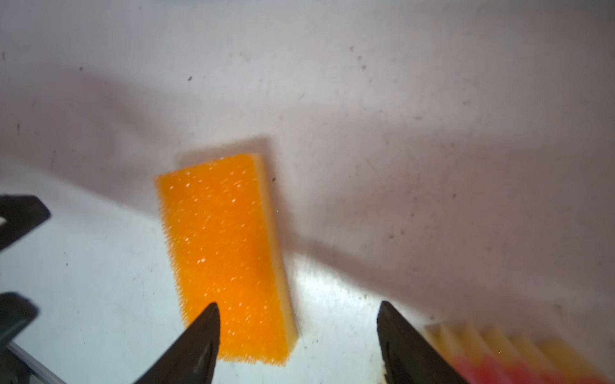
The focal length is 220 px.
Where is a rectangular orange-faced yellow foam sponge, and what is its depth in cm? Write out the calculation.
Location: (216, 212)
Endpoints: (207, 162), (245, 361)
Span in pixels = √((245 - 207)² + (361 - 162)²) = 203 px
True span ≈ 11.7 cm
Distance from the camera = focal length × true span / span in pixels = 220 × 11.7 / 203 = 12.7 cm
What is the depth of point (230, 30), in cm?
13.0
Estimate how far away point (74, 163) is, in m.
0.185
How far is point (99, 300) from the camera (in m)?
0.194
